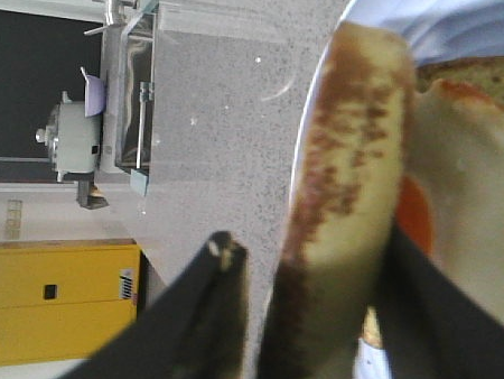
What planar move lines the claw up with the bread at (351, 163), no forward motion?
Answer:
Correction is 0.7 cm right and 2.8 cm up.
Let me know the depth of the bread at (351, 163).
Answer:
Approximately 10.0 cm.
